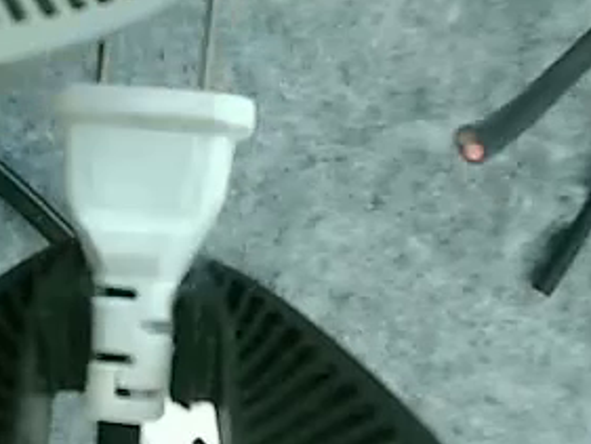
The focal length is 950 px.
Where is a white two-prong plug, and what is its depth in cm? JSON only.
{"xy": [141, 165], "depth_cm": 11.1}
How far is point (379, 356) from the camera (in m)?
0.192
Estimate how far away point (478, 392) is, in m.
0.193
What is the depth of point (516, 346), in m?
0.194
